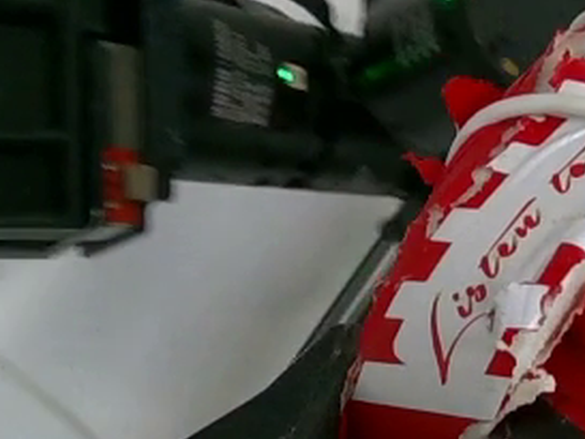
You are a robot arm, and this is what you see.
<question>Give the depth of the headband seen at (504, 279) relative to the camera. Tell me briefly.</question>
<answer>Looks like 4.1 inches.</answer>
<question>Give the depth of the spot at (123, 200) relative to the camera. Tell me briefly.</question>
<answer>Looks like 8.8 inches.</answer>
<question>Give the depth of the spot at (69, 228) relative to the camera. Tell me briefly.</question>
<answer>Looks like 8.7 inches.</answer>
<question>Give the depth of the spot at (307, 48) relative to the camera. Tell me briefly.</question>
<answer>Looks like 10.7 inches.</answer>
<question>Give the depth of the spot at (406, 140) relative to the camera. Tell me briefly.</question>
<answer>Looks like 10.2 inches.</answer>
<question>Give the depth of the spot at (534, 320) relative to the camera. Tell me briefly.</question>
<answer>Looks like 3.8 inches.</answer>
